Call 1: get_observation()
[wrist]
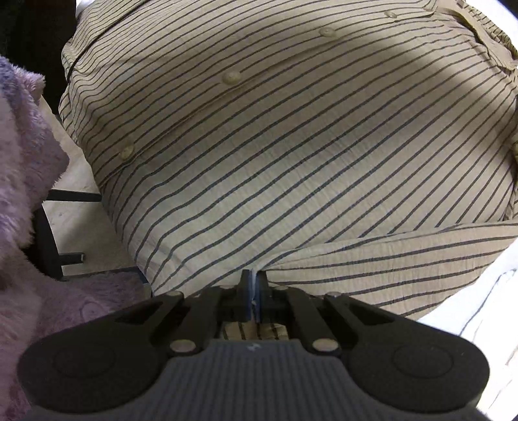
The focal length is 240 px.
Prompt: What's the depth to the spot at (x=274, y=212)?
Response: 14.8 centimeters.

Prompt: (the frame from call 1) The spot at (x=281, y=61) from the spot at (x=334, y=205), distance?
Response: 11.1 centimeters.

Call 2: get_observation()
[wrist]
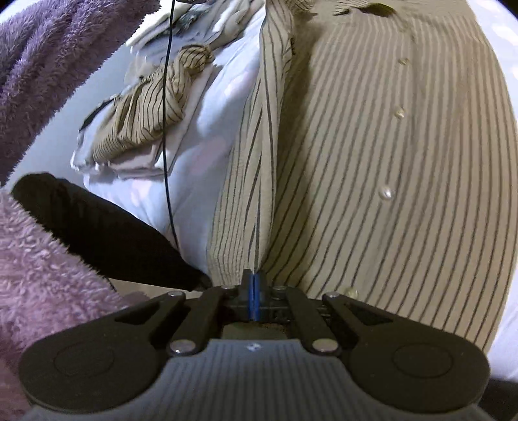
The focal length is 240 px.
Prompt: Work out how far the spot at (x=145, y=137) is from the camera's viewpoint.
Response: 35.7 centimeters.

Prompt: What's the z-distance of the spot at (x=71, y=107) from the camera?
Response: 108.8 centimeters.

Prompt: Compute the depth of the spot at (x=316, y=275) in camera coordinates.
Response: 21.6 centimeters.

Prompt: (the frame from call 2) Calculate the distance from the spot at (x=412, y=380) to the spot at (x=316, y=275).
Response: 18.5 centimeters.

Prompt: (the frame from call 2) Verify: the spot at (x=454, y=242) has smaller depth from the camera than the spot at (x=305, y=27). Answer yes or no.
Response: Yes.

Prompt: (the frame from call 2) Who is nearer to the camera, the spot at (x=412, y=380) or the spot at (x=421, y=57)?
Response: The spot at (x=412, y=380).

